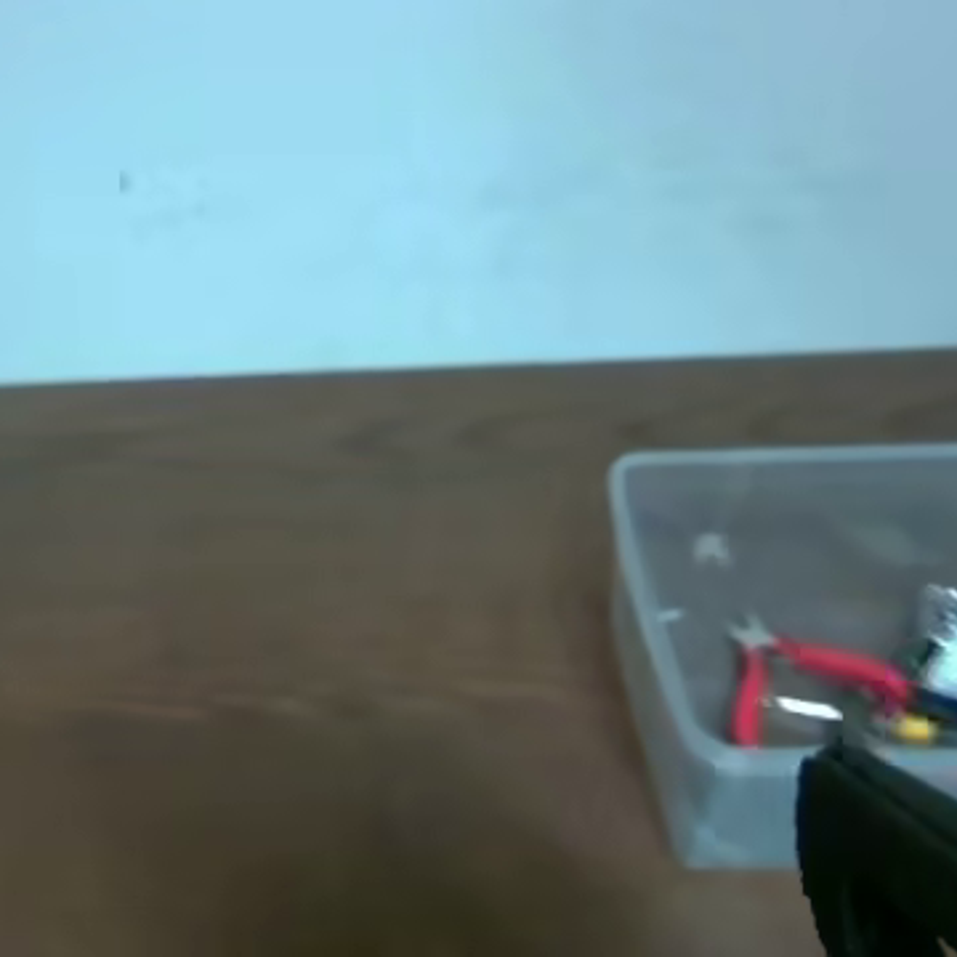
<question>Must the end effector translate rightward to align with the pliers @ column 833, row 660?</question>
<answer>yep</answer>
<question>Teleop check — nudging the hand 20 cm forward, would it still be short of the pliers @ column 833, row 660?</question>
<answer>yep</answer>
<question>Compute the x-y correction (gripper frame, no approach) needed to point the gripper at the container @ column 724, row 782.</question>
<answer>12.7 cm right; 16.7 cm down</answer>
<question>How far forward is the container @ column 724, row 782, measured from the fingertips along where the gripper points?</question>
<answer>16.5 cm</answer>
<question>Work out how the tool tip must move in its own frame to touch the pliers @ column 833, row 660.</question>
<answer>22.2 cm right; 19.2 cm down; 26.9 cm forward</answer>
